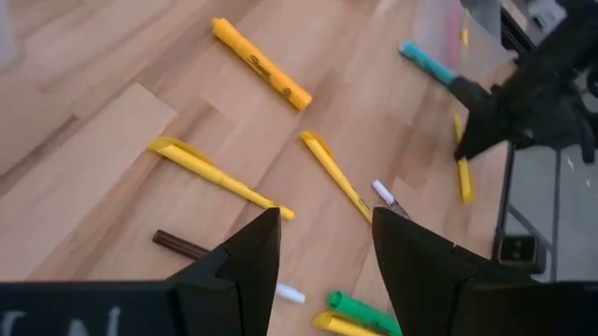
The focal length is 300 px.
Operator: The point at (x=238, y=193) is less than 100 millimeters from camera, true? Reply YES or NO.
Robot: NO
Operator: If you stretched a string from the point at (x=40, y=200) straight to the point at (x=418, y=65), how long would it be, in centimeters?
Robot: 46.3 centimeters
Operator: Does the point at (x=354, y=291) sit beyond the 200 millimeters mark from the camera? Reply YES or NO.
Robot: YES
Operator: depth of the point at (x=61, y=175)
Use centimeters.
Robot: 21.0 centimeters
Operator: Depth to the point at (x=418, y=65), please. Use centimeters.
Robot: 44.9 centimeters
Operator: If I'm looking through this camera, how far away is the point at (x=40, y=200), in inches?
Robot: 7.9 inches
